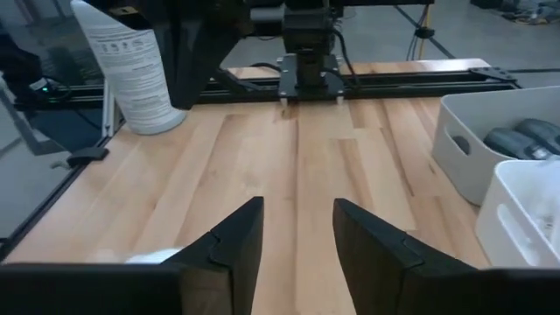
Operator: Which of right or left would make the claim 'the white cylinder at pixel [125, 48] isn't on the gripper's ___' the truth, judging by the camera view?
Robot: Right.
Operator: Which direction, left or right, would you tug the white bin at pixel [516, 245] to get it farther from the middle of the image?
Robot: Right.
